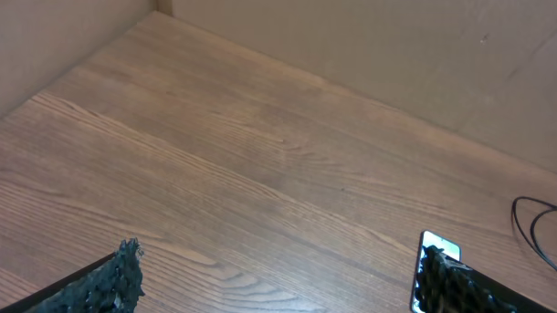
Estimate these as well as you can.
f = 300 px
Looking at this photo, would you say the spot at pixel (382, 20) is nearer to the camera than the spot at pixel (89, 132)? (Y/N)
Answer:
N.
What distance is the spot at pixel (402, 22) from the camera at in centimetres? A rough figure will do.
Answer:
Roughly 63 cm.
At what distance from the camera does the spot at pixel (44, 109) appear in centimetres? A rough figure will do.
Answer:
Roughly 56 cm.
How far off is the spot at pixel (224, 150) from whoever took this picture in centimetres? A rough figure will do.
Answer:
Roughly 58 cm.
What's the range from the camera to the spot at pixel (115, 119) in centimetres? A rough figure will do.
Answer:
Roughly 58 cm.
How far off is the spot at pixel (530, 67) from whoever took this picture in centimetres? A rough figure will do.
Answer:
Roughly 60 cm.
I want to know how far the spot at pixel (224, 150) is from the spot at pixel (89, 132). [centimetres] A rough figure will do.
Answer:
Roughly 25 cm.
